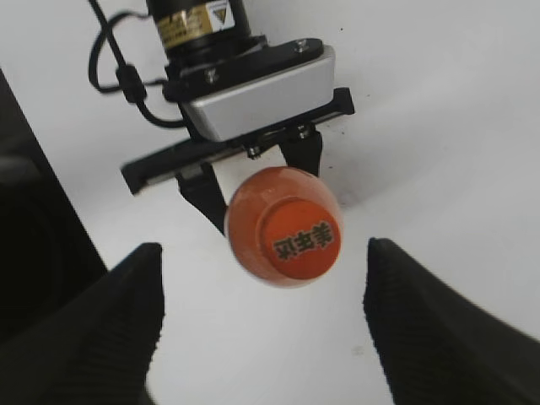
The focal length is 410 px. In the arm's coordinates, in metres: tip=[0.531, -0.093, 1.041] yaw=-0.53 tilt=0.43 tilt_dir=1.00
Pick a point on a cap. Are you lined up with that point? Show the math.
Cap: pixel (299, 236)
Going straight down, the gripper lands at: (264, 258)
Error right in the image ≈ 0.013 m
Error up in the image ≈ 0.008 m
Image right, in the arm's axes = (cos(yaw), sin(yaw)) = (cos(-0.53), sin(-0.53)) = (0.863, -0.506)
Image up, in the arm's axes = (-sin(yaw), cos(yaw)) = (0.506, 0.863)
Move = error right × image right + error up × image up = 0.013 × (0.863, -0.506) + 0.008 × (0.506, 0.863) = (0.015, 0.000) m
Target = tip + move = (0.531, -0.093) + (0.015, 0.000) = (0.546, -0.093) m
Distance to move = √(0.015² + 0.000²) = 0.015 m
Lined up (within 0.02 m)? 0.015 < 0.02, so yes
